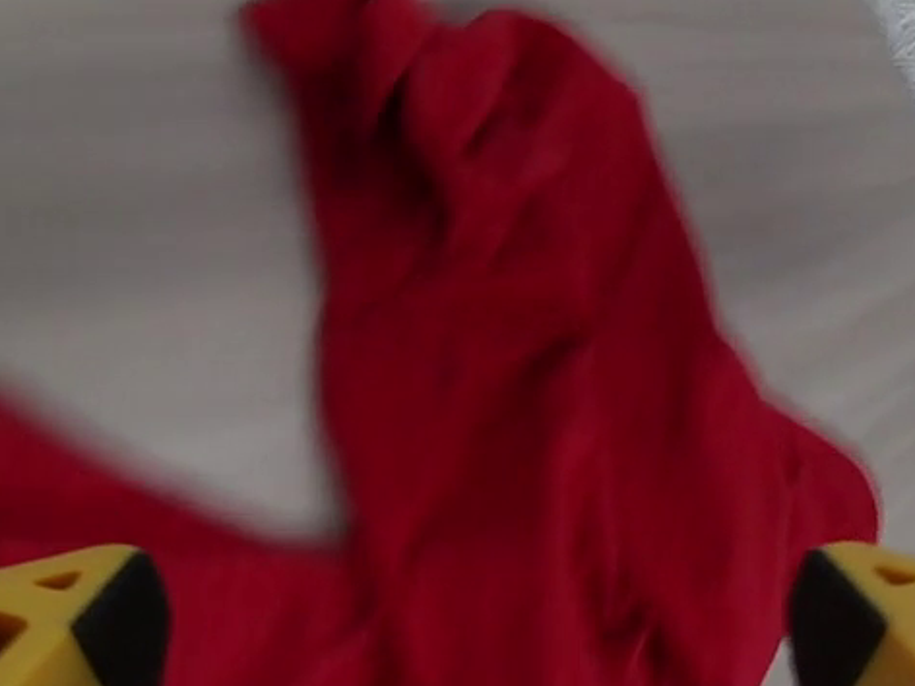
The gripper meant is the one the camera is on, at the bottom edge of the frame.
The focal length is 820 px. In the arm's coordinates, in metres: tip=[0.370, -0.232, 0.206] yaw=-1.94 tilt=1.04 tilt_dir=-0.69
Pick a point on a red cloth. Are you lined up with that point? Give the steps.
Red cloth: pixel (545, 615)
Spot straight below the gripper: (174, 604)
Gap right in the picture ≈ 0.123 m
Gap up in the picture ≈ 0.000 m
Picture right, in the arm's axes = (cos(yaw), sin(yaw)) = (cos(-1.94), sin(-1.94)) = (-0.361, -0.933)
Picture up, in the arm's axes = (-sin(yaw), cos(yaw)) = (0.933, -0.361)
Move = gap right × picture right + gap up × picture up = 0.123 × (-0.361, -0.933) + 0.000 × (0.933, -0.361) = (-0.044, -0.115) m
New position = tip + move = (0.370, -0.232) + (-0.044, -0.115) = (0.326, -0.347) m
Length of the move = √((-0.044)² + (-0.115)²) = 0.123 m
Lined up (within 0.02 m)? 0.123 ≥ 0.02, so no
